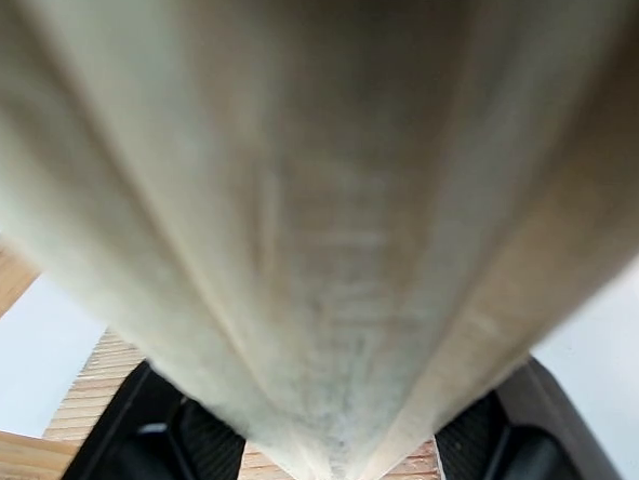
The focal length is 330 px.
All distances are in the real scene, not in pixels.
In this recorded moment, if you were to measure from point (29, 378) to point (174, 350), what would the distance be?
28.4cm

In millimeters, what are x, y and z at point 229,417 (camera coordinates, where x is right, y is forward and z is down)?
(-17, 63, 35)

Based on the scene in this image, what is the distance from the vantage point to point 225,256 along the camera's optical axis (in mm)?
49

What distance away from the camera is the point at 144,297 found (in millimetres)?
53

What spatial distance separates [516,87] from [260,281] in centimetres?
4.2

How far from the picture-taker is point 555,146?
0.139 feet

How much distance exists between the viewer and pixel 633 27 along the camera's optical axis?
0.039 meters

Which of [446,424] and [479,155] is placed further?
[446,424]

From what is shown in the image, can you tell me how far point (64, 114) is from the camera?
4.6 centimetres

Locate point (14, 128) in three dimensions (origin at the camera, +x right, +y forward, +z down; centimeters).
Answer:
(-4.1, 4.7, -1.5)

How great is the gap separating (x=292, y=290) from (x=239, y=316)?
1.0 centimetres

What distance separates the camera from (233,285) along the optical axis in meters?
0.050

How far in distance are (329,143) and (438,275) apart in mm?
24

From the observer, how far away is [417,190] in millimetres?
44

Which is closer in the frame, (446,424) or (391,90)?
(391,90)

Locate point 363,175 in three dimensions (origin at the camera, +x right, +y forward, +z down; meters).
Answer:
(0.006, 0.043, -0.008)

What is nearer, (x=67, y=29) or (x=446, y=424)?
(x=67, y=29)

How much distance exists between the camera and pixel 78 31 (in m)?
0.041

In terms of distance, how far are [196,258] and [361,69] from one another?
34mm

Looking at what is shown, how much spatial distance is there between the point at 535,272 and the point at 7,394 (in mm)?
339

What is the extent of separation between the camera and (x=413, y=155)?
0.139ft
